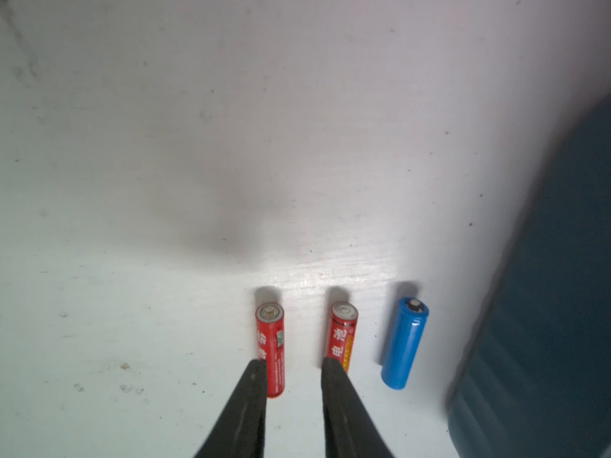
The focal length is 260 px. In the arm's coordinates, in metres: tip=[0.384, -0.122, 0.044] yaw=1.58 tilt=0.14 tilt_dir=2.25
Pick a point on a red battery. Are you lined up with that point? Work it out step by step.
Red battery: pixel (270, 349)
Going straight down, the gripper lands at: (289, 307)
Gap right in the picture ≈ -0.010 m
Gap up in the picture ≈ -0.011 m
Picture right, in the arm's axes = (cos(yaw), sin(yaw)) = (cos(1.58), sin(1.58)) = (-0.009, 1.000)
Picture up, in the arm's axes = (-sin(yaw), cos(yaw)) = (-1.000, -0.009)
Move = gap right × picture right + gap up × picture up = -0.010 × (-0.009, 1.000) + (-0.011) × (-1.000, -0.009) = (0.011, -0.010) m
Target = tip + move = (0.384, -0.122) + (0.011, -0.010) = (0.395, -0.132) m
Distance to move = √(0.011² + (-0.010)²) = 0.015 m
Lined up (within 0.02 m)? 0.015 < 0.02, so yes
